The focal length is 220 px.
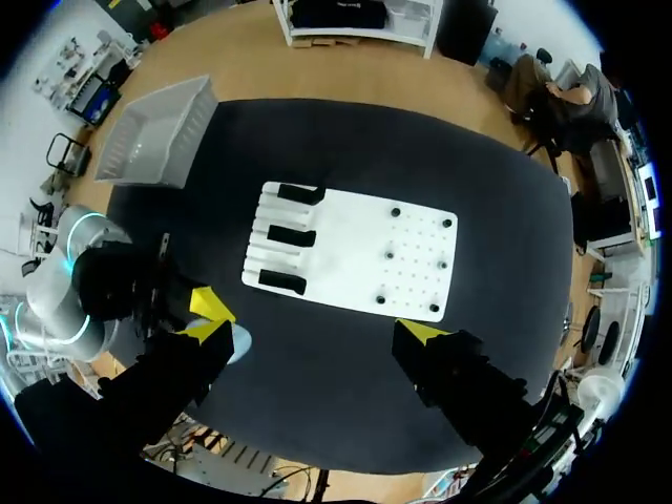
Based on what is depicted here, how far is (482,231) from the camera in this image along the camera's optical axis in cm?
28.1

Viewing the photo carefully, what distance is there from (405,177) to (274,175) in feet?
0.660

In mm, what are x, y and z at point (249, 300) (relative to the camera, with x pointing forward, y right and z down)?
(313, -108, 83)

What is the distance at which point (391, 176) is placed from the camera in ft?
1.014

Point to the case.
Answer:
(239, 339)

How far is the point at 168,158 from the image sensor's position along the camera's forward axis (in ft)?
0.937

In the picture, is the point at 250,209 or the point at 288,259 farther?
the point at 250,209

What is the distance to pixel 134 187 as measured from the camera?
37.9 centimetres

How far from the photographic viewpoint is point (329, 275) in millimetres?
298

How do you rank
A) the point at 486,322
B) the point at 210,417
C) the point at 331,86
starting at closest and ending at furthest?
the point at 486,322
the point at 210,417
the point at 331,86

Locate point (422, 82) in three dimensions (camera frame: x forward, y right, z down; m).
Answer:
(1.115, 0.700, -1.129)

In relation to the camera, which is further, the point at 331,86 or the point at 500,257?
the point at 331,86

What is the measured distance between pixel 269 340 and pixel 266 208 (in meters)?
0.197

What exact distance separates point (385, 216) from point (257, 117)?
29.3cm

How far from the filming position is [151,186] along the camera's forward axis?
36.8 cm

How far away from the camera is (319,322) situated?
297 mm

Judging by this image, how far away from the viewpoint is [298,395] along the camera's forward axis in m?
0.287

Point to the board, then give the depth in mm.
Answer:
(357, 246), 298 mm

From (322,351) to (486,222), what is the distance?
1.054 ft
